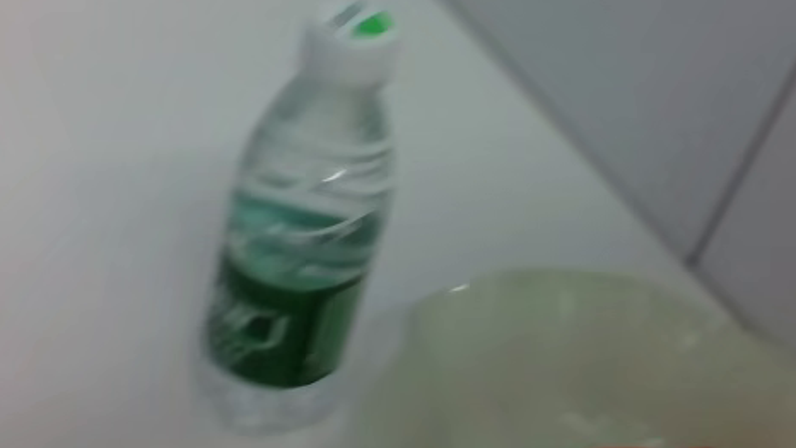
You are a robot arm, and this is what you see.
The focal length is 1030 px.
Not the length, the width: how wide is the bottle? Answer in inches.

2.2

What's the z-distance of the bottle from the camera? Answer in inches.

14.6

